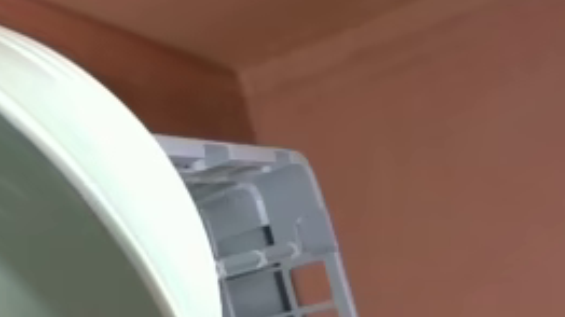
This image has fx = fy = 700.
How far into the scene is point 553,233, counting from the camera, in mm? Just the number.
595
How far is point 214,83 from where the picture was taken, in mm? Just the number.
642
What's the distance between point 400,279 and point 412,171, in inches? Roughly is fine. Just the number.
4
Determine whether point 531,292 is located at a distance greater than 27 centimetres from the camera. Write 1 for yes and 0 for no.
1
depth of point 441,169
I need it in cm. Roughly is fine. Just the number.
63
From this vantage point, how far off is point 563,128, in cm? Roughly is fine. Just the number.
59
